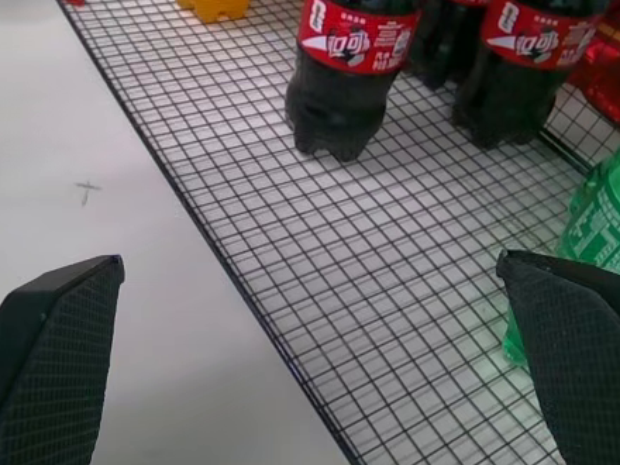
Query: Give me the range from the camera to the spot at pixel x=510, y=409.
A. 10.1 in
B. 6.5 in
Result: A
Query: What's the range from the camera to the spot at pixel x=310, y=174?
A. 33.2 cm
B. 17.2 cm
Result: A
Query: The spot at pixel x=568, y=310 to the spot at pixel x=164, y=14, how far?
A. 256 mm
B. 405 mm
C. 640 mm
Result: B
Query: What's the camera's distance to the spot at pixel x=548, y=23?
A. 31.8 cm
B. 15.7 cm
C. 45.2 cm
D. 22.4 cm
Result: A
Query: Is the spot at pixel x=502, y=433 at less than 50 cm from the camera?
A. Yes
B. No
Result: A
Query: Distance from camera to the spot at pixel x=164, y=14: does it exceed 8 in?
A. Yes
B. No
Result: A
